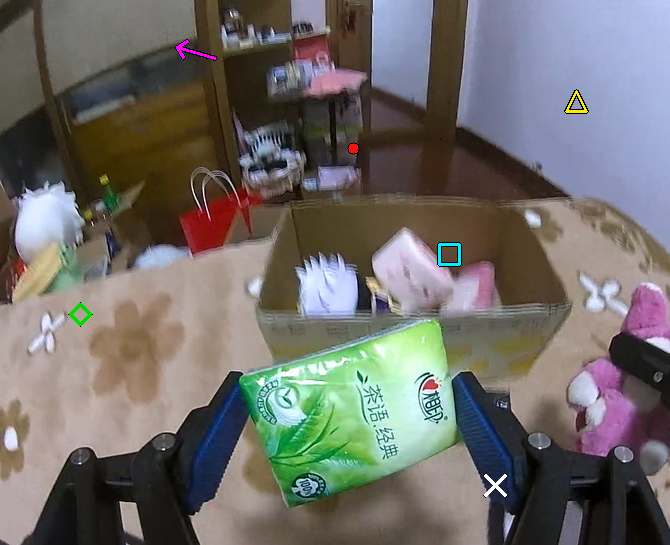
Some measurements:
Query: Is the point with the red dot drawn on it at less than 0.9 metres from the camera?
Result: no
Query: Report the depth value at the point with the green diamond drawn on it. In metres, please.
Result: In this image, the depth of the point with the green diamond drawn on it is roughly 0.359 metres.
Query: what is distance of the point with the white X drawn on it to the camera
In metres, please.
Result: The depth of the point with the white X drawn on it is 0.063 metres.
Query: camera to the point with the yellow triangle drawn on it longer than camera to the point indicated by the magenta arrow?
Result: yes
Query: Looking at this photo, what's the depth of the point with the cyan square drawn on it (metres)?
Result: Looking through the camera, the point with the cyan square drawn on it is about 0.345 metres away.
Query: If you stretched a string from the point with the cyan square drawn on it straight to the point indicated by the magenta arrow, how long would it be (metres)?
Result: The actual distance between the point with the cyan square drawn on it and the point indicated by the magenta arrow is close to 1.184 metres.
